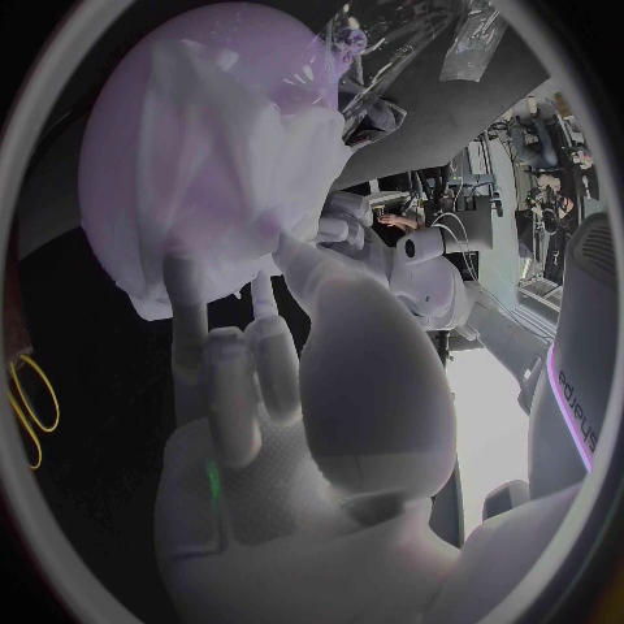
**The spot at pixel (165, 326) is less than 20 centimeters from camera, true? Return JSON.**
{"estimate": false}

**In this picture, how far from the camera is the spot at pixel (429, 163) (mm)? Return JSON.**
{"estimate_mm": 373}

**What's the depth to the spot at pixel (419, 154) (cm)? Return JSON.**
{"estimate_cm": 31.8}

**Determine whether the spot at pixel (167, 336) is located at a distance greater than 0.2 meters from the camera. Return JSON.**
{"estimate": true}

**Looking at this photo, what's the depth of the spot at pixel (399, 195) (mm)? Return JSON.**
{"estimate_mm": 1168}

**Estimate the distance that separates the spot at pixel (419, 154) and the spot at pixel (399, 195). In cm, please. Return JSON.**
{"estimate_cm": 105.3}

